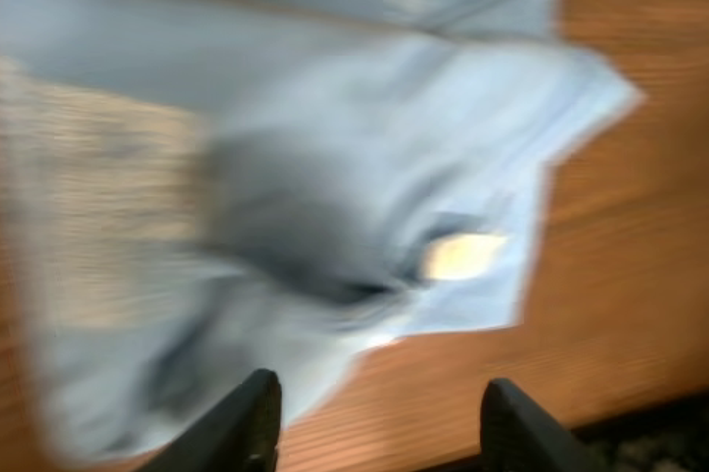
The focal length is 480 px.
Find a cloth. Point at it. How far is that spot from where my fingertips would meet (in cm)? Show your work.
Where the fingertips would meet: pixel (380, 395), depth ≈ 9.5 cm
Cloth: pixel (254, 145), depth ≈ 21.2 cm
Forward = object depth - fingertip depth = 21.2 - 9.5 = 11.7 cm
Right of the fingertips ≈ -5.7 cm
Down from the fingertips ≈ -7.0 cm
Total distance = √(forward² + right² + down²) = √(11.7² + (-5.7)² + (-7.0)²) = 14.8 cm
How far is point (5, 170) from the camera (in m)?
0.191
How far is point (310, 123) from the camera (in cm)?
21.4
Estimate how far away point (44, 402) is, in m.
0.242
